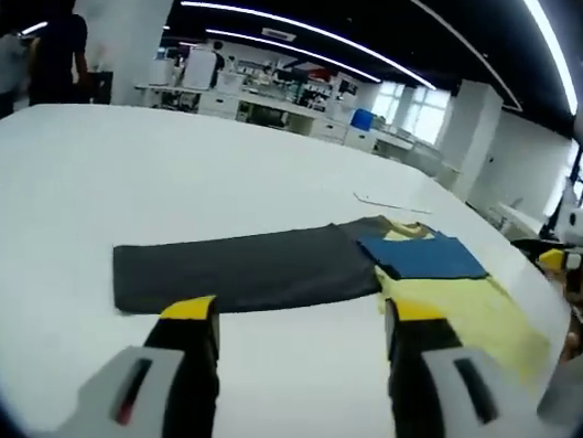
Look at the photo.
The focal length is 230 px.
Question: How far into the scene is the spot at (456, 135), counting from the camera? Reply in plain English.
Answer: In this image, the depth of the spot at (456, 135) is roughly 11.6 feet.

Question: The spot at (454, 130) — depth? Reply in plain English.
Answer: From the look of it, the spot at (454, 130) is 11.7 feet from the camera.

Question: Camera distance of the spot at (325, 27)? Reply in plain English.
Answer: The camera is separated from the spot at (325, 27) by 11.8 feet.

Question: How far off is the spot at (339, 169) from whoever took this picture? Reply in plain English.
Answer: The depth of the spot at (339, 169) is 2.4 feet.

Question: Tell me if the spot at (440, 115) is nearer to the camera than 20 feet.
Answer: Yep

